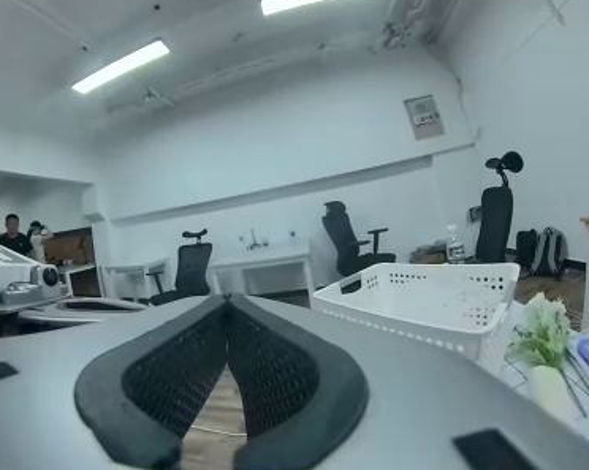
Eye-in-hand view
distance camera to the point at (x=73, y=185): 10.1 ft
front-most of the basket near (x=421, y=299), the point at (x=13, y=151): The basket near (x=421, y=299)
depth to the point at (x=349, y=176): 10.1 ft
